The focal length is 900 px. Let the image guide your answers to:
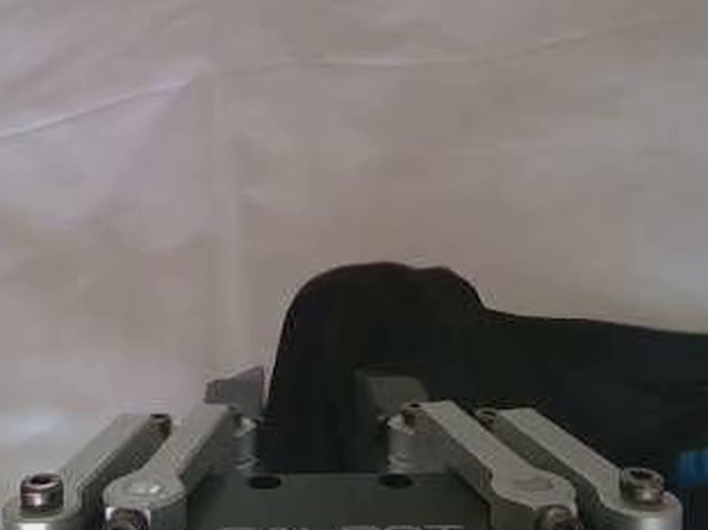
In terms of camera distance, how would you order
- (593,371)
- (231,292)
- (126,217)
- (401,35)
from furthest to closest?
1. (401,35)
2. (126,217)
3. (231,292)
4. (593,371)

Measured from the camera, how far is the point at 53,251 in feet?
1.230

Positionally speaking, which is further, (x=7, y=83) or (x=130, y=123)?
(x=7, y=83)

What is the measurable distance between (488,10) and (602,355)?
0.934 feet

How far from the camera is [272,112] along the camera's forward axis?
0.439 meters

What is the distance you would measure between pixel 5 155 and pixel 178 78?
0.100 meters

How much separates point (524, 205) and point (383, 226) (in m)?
0.059

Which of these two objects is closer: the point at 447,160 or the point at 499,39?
the point at 447,160

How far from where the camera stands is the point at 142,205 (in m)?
0.392

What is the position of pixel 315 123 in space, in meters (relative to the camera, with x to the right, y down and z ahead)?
(-0.019, -0.068, 0.430)

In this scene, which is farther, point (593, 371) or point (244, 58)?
point (244, 58)

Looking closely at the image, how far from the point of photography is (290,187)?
39.1cm

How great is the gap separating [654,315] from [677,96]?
15.4 centimetres

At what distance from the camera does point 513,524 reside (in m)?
0.128

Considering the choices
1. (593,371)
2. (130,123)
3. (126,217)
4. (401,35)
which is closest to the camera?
(593,371)

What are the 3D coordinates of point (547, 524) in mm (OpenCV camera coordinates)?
(25, 34, 125)

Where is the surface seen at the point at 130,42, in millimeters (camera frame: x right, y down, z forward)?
(-134, -134, 520)

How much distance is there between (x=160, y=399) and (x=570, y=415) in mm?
131

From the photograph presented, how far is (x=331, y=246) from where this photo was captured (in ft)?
1.179

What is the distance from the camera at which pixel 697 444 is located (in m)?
0.277

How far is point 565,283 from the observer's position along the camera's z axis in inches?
13.31

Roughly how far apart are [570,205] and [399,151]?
8.1cm

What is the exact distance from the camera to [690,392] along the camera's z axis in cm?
28.7
